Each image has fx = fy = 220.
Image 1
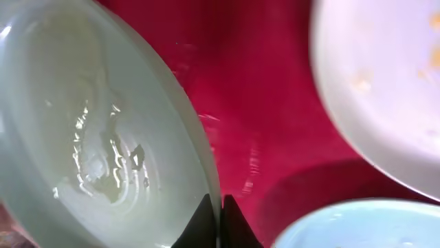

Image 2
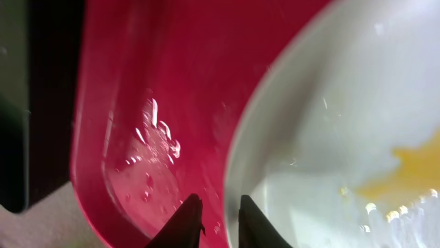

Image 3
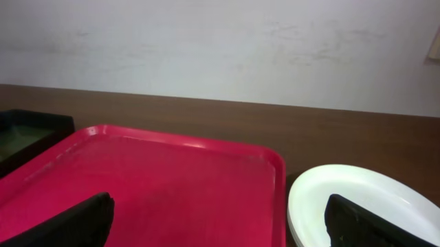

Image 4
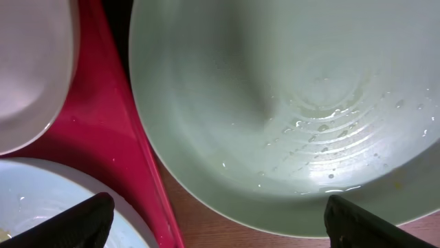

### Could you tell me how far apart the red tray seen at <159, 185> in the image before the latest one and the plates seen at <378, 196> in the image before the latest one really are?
approximately 0.315 m

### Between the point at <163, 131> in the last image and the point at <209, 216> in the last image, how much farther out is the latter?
approximately 0.037 m

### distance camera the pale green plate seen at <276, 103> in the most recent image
approximately 0.125 m

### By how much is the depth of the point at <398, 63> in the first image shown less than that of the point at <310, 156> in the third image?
0.293 m

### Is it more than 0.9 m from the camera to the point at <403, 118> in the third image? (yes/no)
no

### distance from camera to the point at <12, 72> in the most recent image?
approximately 0.125 m

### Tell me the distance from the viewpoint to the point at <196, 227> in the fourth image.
approximately 0.168 m

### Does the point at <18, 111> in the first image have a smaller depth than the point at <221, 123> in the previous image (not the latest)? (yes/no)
yes

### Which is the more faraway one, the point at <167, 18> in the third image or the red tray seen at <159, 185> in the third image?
the point at <167, 18> in the third image

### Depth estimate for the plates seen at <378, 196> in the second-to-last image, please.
approximately 0.307 m

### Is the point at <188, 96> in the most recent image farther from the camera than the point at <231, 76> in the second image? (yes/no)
yes

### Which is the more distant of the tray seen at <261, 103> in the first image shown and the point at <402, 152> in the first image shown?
the tray seen at <261, 103> in the first image shown

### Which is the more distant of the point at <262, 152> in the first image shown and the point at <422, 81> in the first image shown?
the point at <262, 152> in the first image shown

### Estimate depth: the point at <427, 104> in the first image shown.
approximately 0.118 m

